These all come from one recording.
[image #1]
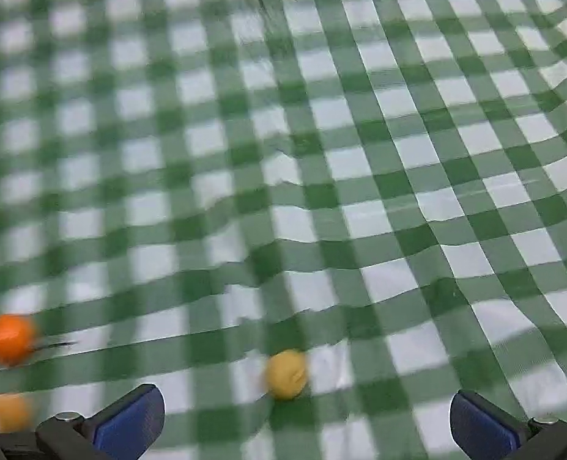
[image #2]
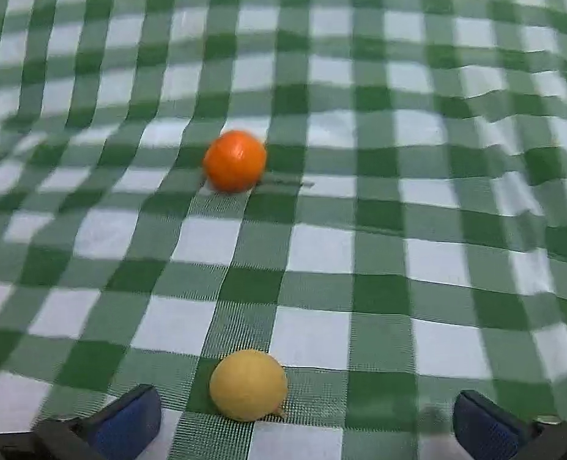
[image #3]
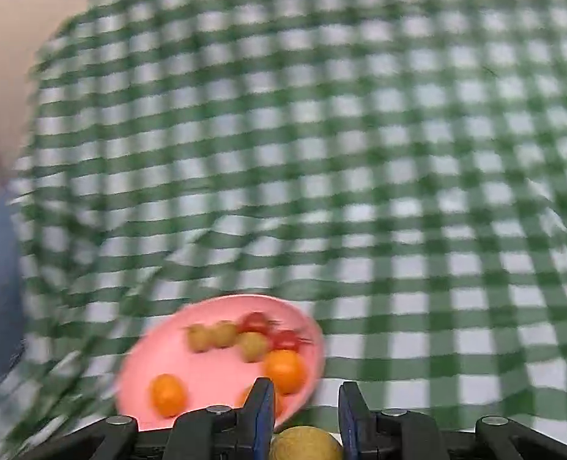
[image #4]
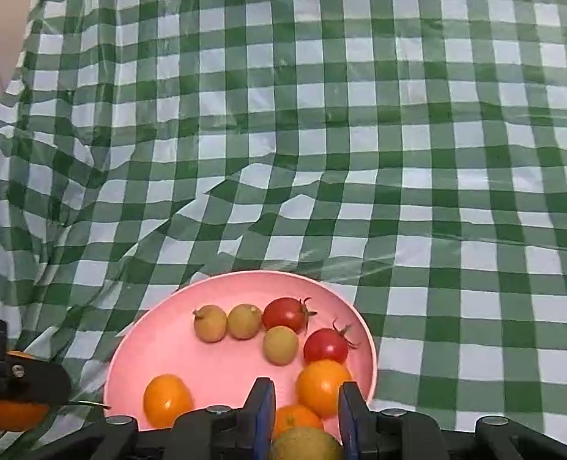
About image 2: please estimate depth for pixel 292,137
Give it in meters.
0.318 m
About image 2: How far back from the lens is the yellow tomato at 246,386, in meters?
0.152 m
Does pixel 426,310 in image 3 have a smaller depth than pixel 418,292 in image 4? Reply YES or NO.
NO
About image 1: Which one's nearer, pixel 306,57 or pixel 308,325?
Pixel 308,325
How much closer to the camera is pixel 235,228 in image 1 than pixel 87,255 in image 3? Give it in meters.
0.278 m
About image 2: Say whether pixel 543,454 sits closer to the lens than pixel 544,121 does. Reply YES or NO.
YES
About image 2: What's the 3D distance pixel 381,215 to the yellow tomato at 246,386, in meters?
0.138 m
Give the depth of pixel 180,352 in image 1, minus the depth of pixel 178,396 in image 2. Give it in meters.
0.116 m
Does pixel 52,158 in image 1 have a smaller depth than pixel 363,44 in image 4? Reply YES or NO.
YES
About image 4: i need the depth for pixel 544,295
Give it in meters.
0.334 m
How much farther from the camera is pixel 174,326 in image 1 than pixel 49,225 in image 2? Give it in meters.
0.043 m
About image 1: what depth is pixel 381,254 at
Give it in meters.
0.321 m
